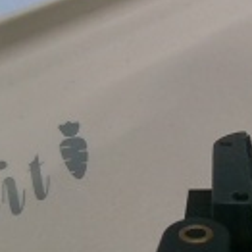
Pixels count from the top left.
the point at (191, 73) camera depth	15.9 cm
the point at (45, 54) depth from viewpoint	15.8 cm
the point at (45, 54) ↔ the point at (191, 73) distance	5.2 cm
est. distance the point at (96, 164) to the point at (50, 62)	4.2 cm
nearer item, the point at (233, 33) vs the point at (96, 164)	The point at (96, 164)
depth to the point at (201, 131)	14.7 cm
